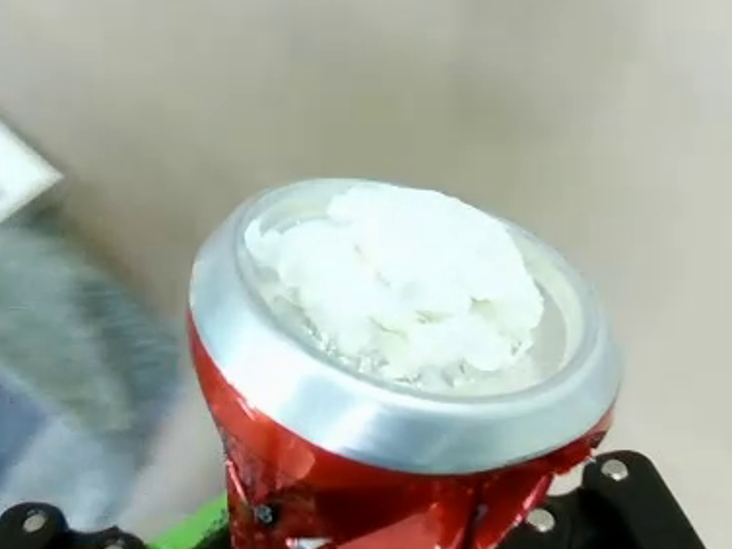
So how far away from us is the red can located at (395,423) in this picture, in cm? 8.2 centimeters
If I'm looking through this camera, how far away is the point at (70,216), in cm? 26.6 centimeters
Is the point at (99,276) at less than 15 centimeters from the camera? no
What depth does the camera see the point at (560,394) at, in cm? 9.0 centimeters
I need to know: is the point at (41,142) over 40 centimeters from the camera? no
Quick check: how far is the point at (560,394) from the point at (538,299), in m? 0.015 meters
